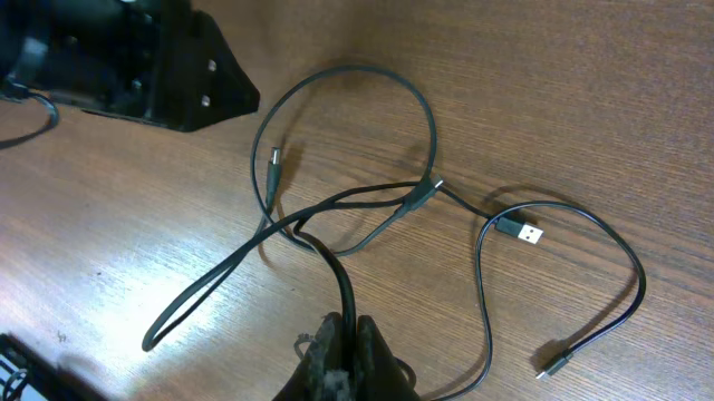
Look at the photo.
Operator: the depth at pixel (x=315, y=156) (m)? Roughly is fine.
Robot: 0.31m.
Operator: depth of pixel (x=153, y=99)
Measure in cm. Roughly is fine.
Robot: 17cm.
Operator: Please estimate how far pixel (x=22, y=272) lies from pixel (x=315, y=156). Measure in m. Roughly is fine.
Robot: 0.44m.
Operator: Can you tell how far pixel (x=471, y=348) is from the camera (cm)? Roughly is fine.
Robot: 26cm.
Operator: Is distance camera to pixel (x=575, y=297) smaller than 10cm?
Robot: No.
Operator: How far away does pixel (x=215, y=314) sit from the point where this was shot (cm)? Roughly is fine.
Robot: 34cm.
